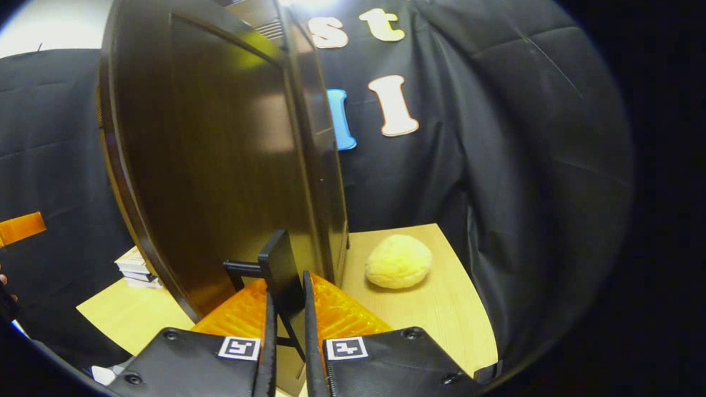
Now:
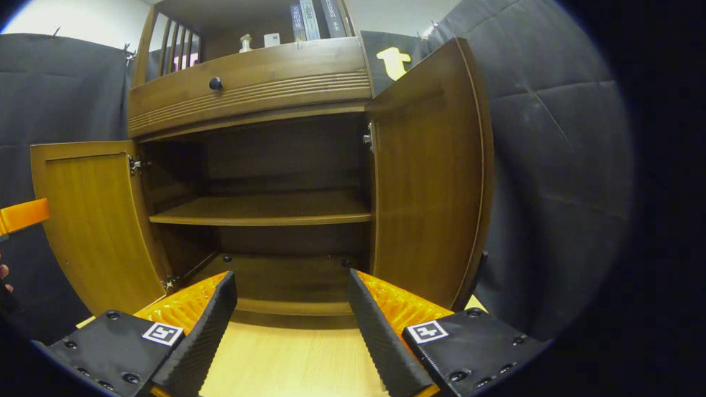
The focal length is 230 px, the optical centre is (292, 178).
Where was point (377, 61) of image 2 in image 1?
[359, 22]
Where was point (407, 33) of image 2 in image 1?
out of view
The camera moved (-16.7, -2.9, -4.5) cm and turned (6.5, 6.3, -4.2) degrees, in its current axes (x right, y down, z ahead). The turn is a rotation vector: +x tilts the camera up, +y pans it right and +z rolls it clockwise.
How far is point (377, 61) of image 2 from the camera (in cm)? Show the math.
In image 1: (359, 22)
Lens distortion: too large to triangulate
Estimated depth ≈ 109.1 cm
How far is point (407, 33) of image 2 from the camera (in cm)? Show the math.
In image 1: out of view, so can't triangulate
Estimated depth ≈ 106.9 cm
